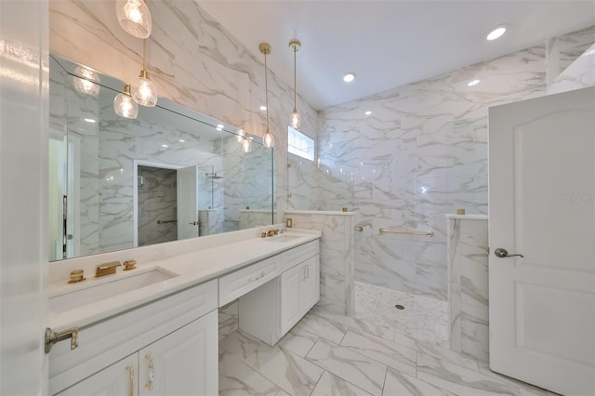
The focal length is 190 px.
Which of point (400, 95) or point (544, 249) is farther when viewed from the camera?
point (400, 95)

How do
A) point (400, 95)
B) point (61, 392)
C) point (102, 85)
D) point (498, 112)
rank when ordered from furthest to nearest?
point (400, 95) > point (498, 112) > point (102, 85) > point (61, 392)

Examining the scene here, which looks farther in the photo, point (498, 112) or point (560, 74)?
point (560, 74)

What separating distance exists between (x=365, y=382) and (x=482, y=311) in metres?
1.10

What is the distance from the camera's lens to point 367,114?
3135 mm

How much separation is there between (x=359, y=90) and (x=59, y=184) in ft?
10.9

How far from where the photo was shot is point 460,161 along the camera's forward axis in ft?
8.25

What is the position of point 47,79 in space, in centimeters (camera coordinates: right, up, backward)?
(-63, 30, -49)

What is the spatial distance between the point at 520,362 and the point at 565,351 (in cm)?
26

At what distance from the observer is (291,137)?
9.57ft

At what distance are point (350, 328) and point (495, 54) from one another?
11.5ft

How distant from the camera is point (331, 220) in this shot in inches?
90.9

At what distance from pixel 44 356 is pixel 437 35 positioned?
3.33 m

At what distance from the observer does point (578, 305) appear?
1251 mm

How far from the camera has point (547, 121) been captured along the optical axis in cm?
131

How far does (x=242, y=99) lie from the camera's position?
2.07 meters

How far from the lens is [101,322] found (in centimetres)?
74

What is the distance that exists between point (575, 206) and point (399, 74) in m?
2.21

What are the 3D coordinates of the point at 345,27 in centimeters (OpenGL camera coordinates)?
(46, 165, -188)

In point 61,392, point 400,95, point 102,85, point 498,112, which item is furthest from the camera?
point 400,95

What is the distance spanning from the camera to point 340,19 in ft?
5.87

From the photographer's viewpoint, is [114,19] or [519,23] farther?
[519,23]

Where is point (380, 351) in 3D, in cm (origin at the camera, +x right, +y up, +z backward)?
(72, -134, -169)
